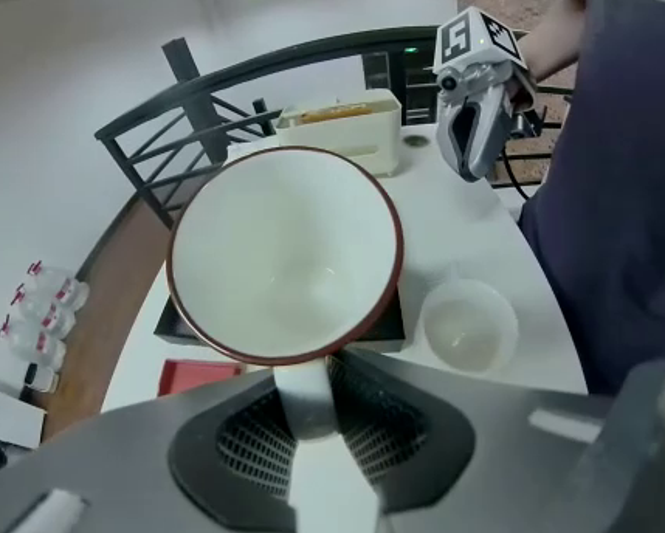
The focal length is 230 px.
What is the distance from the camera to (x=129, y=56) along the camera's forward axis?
4.636 feet

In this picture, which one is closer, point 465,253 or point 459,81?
point 459,81

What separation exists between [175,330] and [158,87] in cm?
341.6

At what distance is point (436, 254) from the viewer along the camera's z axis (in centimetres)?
30.6

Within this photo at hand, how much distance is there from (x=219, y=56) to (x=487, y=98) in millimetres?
4879

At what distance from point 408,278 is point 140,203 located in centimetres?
289.0

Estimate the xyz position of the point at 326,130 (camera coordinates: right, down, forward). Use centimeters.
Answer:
(-0.6, -21.0, 32.7)

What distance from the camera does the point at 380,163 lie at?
0.381m

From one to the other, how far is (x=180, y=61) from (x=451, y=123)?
6.741ft

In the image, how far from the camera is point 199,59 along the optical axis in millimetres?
2443

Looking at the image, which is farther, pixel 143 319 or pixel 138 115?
pixel 138 115

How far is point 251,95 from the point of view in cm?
300.3

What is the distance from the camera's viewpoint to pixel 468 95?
0.208 m

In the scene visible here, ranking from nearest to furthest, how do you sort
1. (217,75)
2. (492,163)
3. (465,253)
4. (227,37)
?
(492,163) < (465,253) < (217,75) < (227,37)

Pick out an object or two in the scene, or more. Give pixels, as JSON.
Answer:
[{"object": "red-rimmed cup", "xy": [285, 256]}]

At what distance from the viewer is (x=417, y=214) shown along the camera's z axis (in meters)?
0.354

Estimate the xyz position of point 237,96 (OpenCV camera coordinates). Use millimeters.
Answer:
(-1474, -2713, 2976)

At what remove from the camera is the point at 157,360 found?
26.5 centimetres
